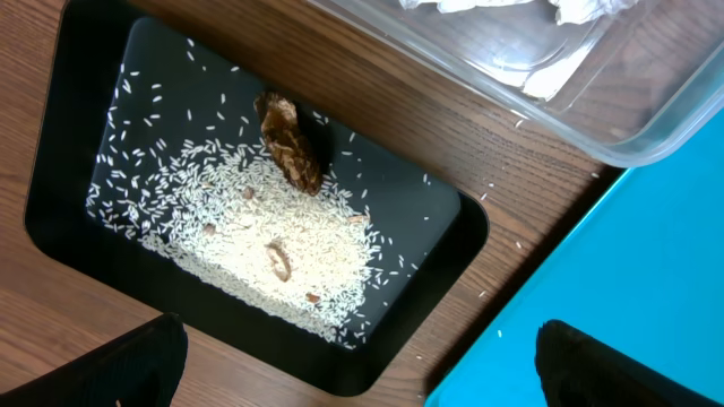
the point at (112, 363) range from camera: 6.8 centimeters.
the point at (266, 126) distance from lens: 23.1 centimeters.
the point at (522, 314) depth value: 28.4 centimeters.
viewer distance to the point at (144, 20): 23.3 centimeters.
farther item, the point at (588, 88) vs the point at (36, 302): The point at (36, 302).
